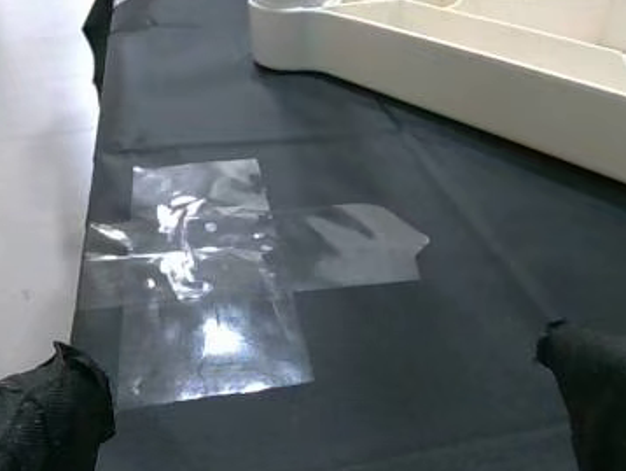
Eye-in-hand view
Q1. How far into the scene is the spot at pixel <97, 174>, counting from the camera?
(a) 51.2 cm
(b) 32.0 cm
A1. (b)

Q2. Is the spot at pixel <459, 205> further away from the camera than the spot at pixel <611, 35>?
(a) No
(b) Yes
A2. (a)

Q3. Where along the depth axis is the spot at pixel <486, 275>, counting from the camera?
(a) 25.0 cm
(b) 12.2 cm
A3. (a)

